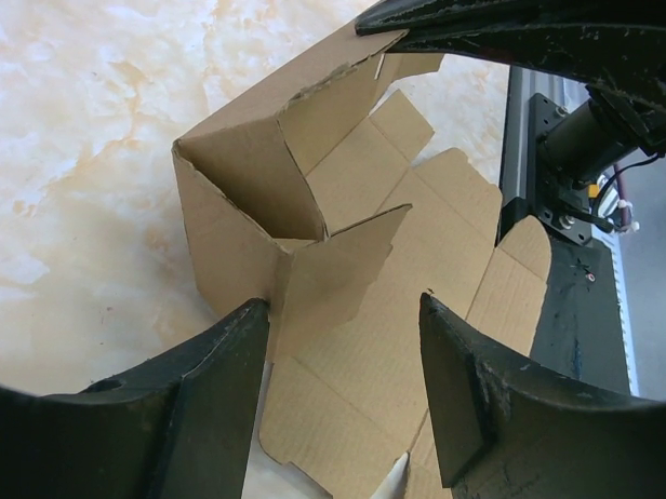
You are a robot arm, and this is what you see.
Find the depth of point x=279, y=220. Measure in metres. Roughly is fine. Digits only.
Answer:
0.14
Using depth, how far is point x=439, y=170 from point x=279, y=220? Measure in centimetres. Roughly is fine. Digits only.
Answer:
23
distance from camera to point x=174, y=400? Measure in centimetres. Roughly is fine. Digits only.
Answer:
7
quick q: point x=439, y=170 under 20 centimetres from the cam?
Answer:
Nope.
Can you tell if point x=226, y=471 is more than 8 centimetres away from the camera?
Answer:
Yep.
